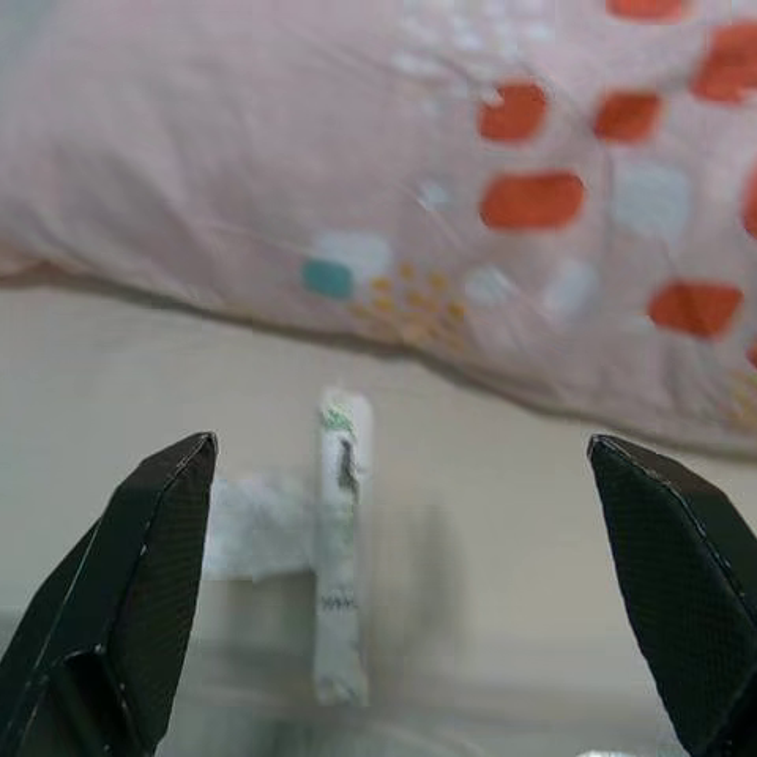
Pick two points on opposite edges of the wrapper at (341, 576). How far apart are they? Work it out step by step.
Physical size ≈ 15.1 cm
Opposite edges: (339, 704), (345, 390)
Apparent size = √((345 - 339)² + (704 - 390)²) = 314 px
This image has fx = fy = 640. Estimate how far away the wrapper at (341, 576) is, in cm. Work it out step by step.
Depth = focal length · physical size / apparent size = 640 · 15.1 / 314 = 30.8 cm
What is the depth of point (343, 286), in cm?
30.0
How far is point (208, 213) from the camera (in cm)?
30.1
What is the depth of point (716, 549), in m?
0.077
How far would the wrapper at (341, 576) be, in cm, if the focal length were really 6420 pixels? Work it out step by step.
Depth = focal length · physical size / apparent size = 6420 · 15.1 / 314 = 308.7 cm
